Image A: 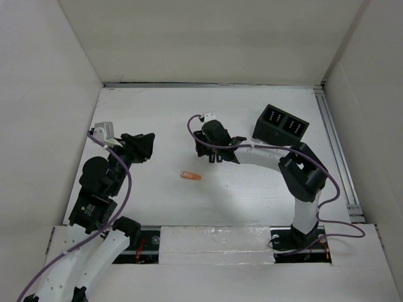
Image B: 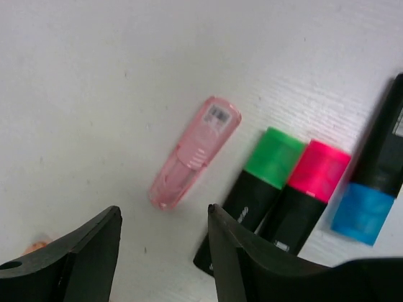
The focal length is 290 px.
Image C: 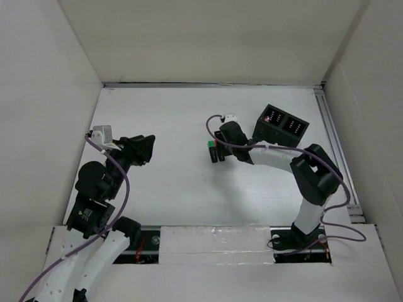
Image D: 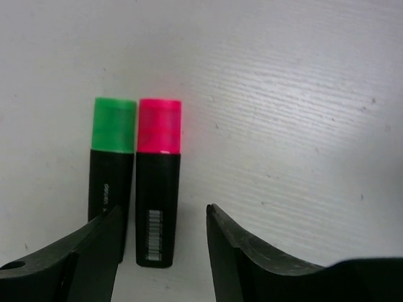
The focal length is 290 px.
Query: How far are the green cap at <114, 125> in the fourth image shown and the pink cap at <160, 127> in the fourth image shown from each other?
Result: Looks like 2.7 cm.
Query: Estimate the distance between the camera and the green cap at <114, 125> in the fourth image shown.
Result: The depth is 16.8 cm.
